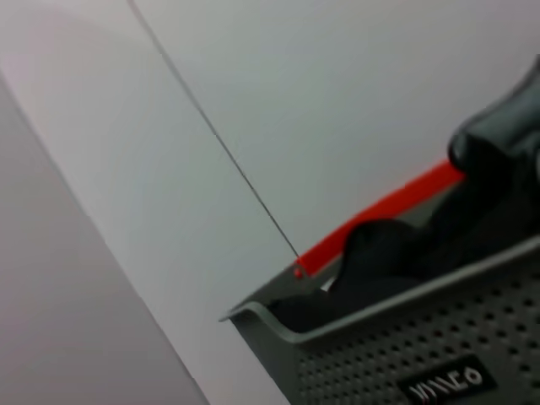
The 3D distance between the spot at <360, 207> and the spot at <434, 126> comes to 5.0 in.
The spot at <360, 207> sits 23.5 in from the camera.
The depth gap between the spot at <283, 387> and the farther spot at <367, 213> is 6.7 in.
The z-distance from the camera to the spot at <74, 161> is 35.3 in.
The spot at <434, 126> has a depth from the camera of 20.5 in.
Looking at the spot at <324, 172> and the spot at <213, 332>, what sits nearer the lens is the spot at <324, 172>.
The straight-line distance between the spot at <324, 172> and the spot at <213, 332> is 14.5 in.
